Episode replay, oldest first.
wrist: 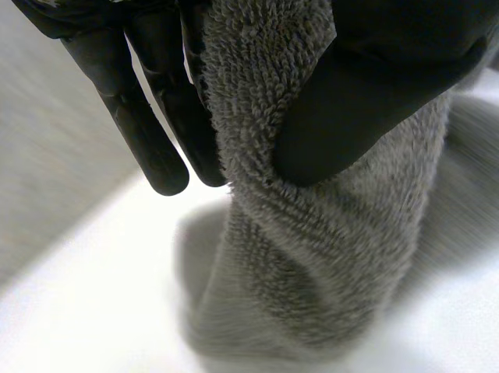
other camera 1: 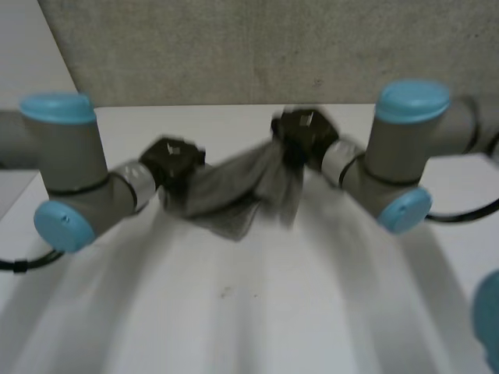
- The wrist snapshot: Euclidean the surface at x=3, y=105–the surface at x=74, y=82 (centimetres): 10.6
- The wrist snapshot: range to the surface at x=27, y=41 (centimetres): 46.0
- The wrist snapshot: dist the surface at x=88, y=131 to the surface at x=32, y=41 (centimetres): 15.2
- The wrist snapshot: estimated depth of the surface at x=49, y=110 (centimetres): 49.0
